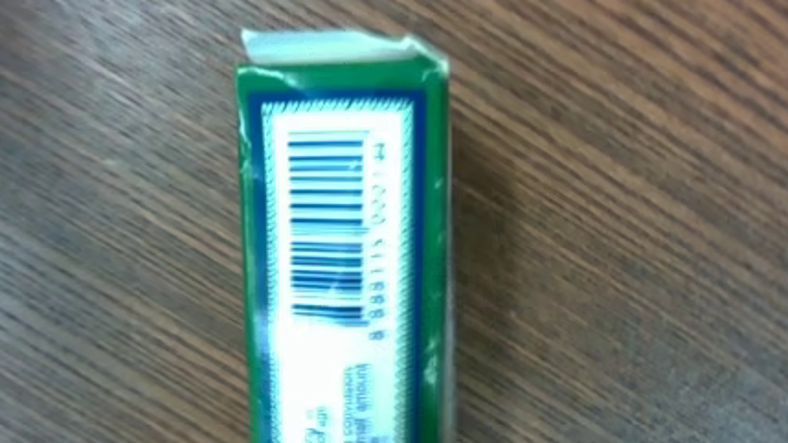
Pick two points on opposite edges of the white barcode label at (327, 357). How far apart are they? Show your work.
Real size ≈ 1.6 cm
Edges: (272, 357), (406, 357)
Size in the image = 406 − 272 = 134 px
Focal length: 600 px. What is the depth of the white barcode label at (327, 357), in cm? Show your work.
Distance from the camera = focal length × real size ÷ size in the image = 600 × 1.6 ÷ 134 = 7.2 cm
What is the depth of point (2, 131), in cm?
10.6
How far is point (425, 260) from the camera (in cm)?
6.9
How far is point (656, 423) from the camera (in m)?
0.106
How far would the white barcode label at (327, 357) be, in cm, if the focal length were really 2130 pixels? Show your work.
Distance from the camera = focal length × real size ÷ size in the image = 2130 × 1.6 ÷ 134 = 25.4 cm
